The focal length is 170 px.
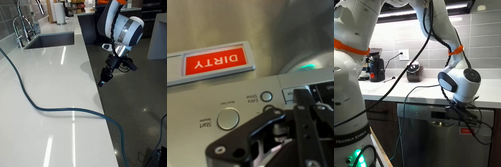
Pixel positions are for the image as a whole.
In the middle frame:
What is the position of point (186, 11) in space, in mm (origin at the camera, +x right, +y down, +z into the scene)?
(-118, -133, 333)

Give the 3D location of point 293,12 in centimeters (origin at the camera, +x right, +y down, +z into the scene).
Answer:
(8.1, -13.5, 31.6)

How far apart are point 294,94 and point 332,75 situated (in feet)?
0.224

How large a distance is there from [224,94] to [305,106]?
0.299 feet

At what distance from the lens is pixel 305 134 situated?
0.286 feet

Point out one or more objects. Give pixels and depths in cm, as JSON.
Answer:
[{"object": "red sign", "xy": [216, 59], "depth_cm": 22.8}, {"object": "smaller round button", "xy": [266, 96], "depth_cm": 18.0}, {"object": "flat pale button", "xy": [288, 97], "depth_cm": 17.7}, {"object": "round Start button", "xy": [228, 118], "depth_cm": 17.0}]

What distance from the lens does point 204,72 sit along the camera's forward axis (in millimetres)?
211

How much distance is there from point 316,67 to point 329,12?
0.533 ft

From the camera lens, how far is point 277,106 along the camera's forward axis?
6.79 inches

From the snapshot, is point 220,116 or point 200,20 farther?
point 200,20

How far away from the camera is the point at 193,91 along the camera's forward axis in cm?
19.4

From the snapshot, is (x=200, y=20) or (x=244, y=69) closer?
(x=244, y=69)

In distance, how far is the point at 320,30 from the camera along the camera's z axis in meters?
0.273

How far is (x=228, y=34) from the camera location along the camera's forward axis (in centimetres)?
27.6

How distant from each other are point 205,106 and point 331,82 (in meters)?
0.140

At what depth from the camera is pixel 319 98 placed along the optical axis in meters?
0.175

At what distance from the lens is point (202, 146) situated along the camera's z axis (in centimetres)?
16.0

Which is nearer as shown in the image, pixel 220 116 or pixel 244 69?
pixel 220 116
